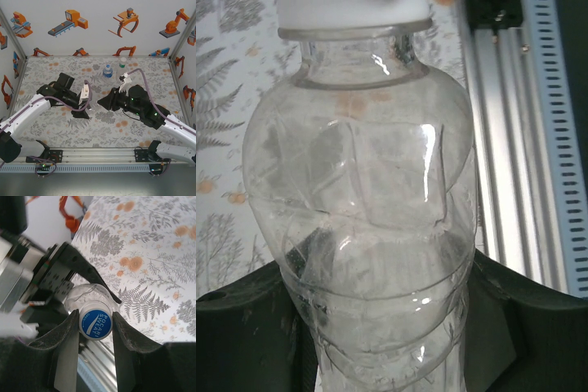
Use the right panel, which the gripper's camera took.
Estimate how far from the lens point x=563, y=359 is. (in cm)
about 5.1 cm

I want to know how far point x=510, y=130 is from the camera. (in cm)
about 37.9 cm

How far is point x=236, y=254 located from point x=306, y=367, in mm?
about 246 mm

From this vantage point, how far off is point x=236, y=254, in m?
about 0.315 m

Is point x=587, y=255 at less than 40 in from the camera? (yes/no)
yes

